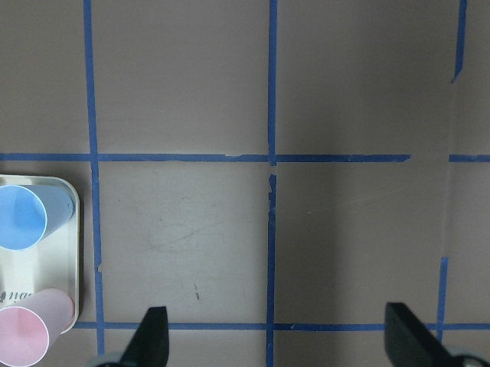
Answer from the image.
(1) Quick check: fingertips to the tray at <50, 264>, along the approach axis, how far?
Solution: 32.5 cm
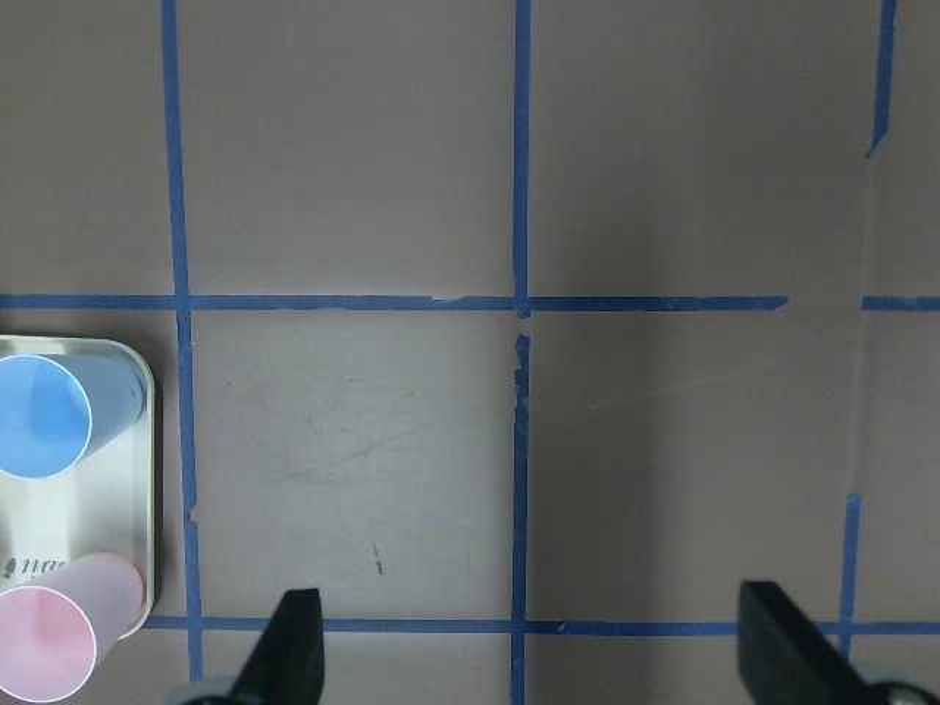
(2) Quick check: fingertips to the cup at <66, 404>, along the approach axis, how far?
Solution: 30.1 cm
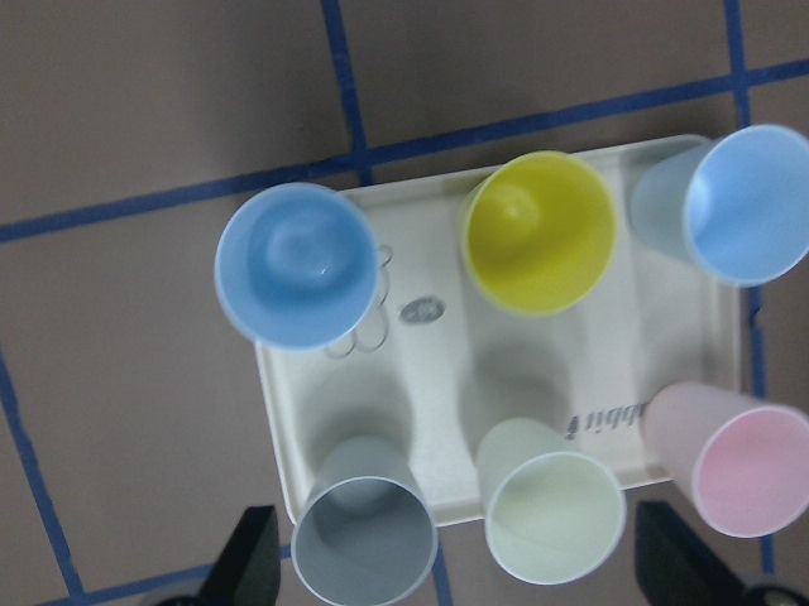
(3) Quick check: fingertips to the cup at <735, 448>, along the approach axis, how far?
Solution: 19.1 cm
